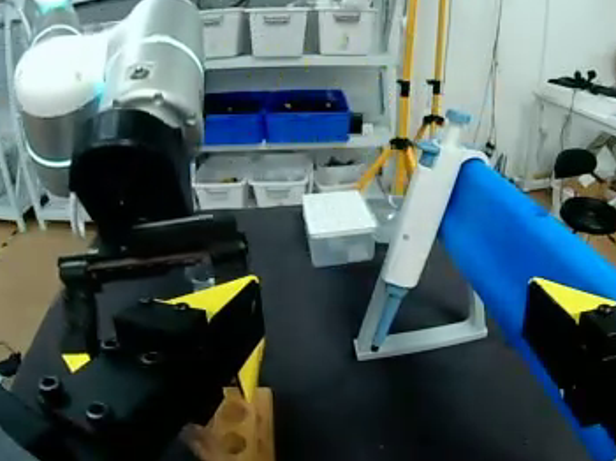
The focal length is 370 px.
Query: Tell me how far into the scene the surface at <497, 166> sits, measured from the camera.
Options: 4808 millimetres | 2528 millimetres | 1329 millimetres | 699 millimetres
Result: 2528 millimetres
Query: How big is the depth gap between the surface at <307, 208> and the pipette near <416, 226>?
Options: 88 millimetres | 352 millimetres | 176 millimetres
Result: 352 millimetres
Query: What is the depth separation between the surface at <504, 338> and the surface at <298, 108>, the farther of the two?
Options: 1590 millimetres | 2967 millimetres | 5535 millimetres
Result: 1590 millimetres
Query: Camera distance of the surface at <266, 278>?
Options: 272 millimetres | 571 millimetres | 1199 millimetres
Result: 571 millimetres
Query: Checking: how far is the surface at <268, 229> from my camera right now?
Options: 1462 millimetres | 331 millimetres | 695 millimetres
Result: 695 millimetres
